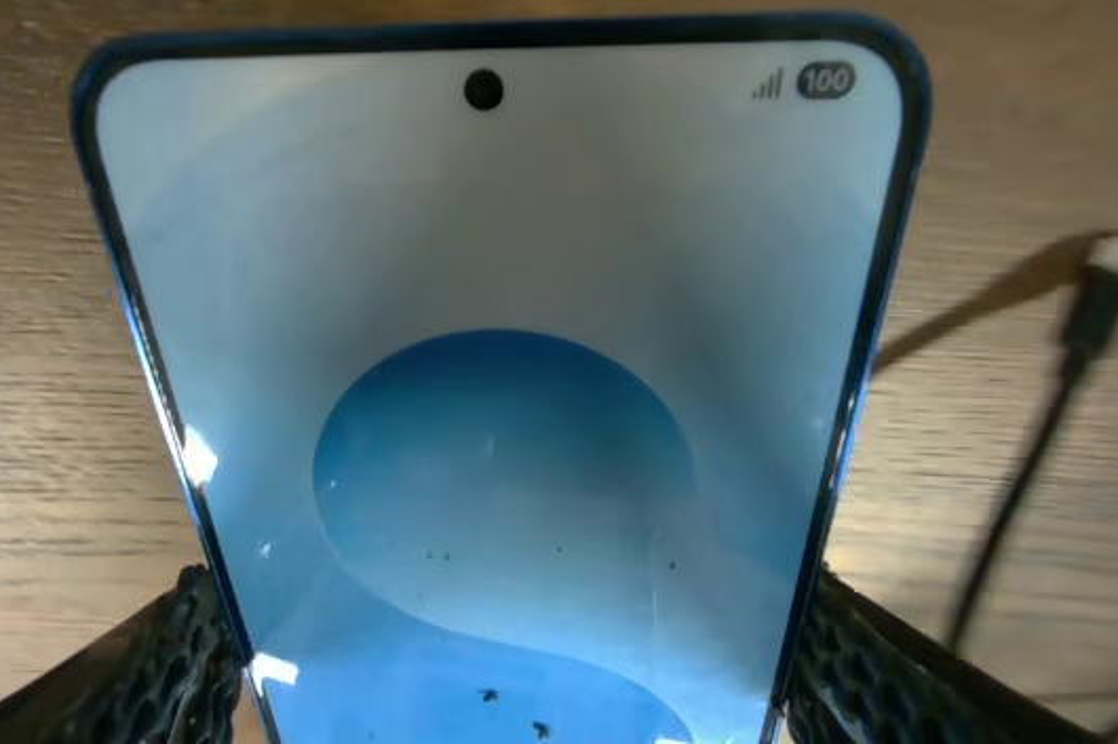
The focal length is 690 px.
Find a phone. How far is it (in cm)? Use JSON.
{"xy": [496, 407], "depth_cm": 7.3}
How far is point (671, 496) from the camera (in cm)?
7.7
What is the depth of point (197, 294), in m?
0.069
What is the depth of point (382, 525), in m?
0.081
